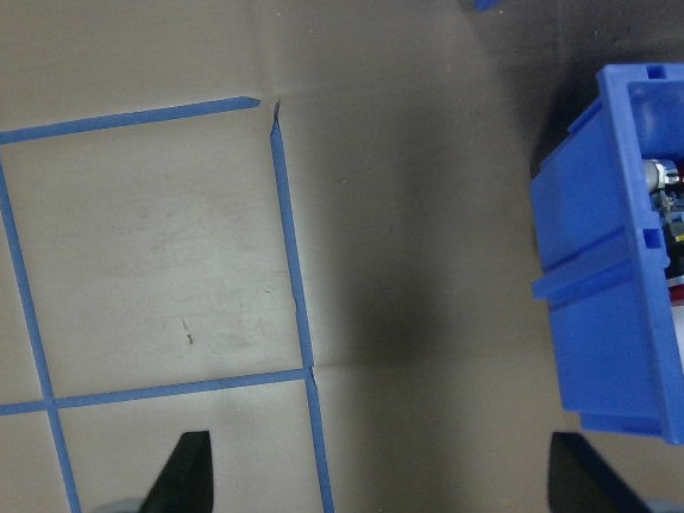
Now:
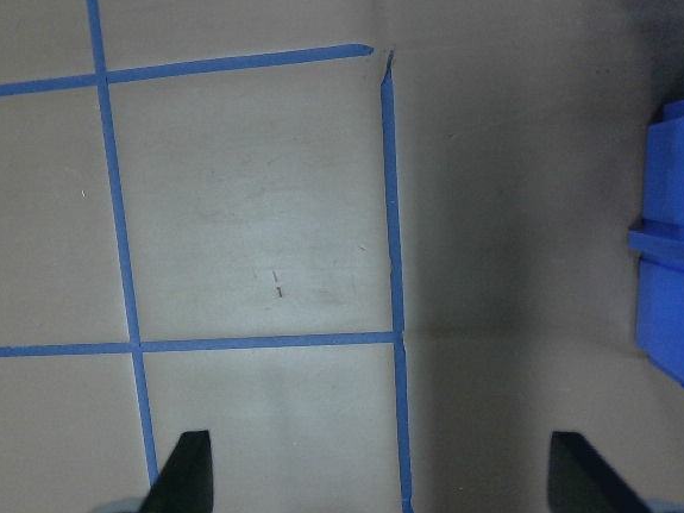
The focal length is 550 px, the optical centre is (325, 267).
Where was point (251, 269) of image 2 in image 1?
[160, 319]
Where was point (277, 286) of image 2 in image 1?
[187, 333]
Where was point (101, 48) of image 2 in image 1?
out of view
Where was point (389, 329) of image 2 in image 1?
[299, 366]
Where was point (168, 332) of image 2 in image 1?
[81, 387]
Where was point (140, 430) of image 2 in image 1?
[62, 485]
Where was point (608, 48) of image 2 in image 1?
[478, 91]
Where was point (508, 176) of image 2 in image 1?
[398, 215]
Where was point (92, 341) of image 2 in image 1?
[4, 402]
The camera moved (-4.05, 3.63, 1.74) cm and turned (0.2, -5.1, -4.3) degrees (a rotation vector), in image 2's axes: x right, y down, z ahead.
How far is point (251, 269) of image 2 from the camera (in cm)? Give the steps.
In image 1: (160, 319)
Lens distortion: small
Without the rotation = (160, 319) rotated by (-0.2, 5.1, 4.3) degrees = (209, 309)
Parallax in x = 209 - 251 = -42 px
Pixels from centre = 209 - 325 = -116 px
Depth = (focal length × move right - pixels from centre × move ahead) / parallax = (550 × (-4.05) - (-116) × 1.74) / (-42) = (-2227.5 - (-201.84)) / (-42) = -2025.66 / (-42) = 48.2 cm
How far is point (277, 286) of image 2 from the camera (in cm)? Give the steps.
In image 1: (187, 333)
Lens distortion: small
Without the rotation = (187, 333) rotated by (-0.2, 5.1, 4.3) degrees = (233, 325)
Parallax in x = 233 - 277 = -44 px
Pixels from centre = 233 - 325 = -92 px
Depth = (focal length × move right - pixels from centre × move ahead) / parallax = (550 × (-4.05) - (-92) × 1.74) / (-44) = (-2227.5 - (-160.08)) / (-44) = -2067.42 / (-44) = 47.0 cm
